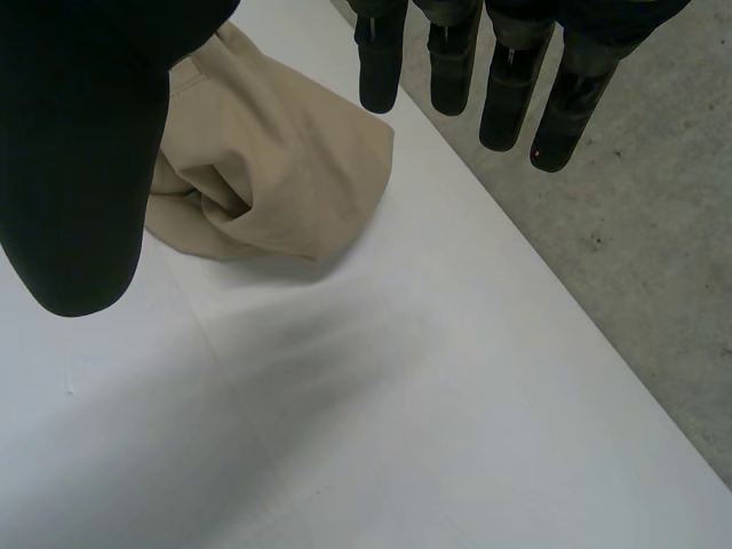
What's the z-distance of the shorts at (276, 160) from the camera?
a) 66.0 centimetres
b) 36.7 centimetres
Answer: b) 36.7 centimetres
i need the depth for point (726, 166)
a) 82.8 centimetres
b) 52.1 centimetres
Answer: b) 52.1 centimetres
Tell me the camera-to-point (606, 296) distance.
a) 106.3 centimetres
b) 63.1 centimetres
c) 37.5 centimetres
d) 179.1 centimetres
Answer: b) 63.1 centimetres
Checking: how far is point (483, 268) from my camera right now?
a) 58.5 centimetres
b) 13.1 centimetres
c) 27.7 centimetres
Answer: a) 58.5 centimetres
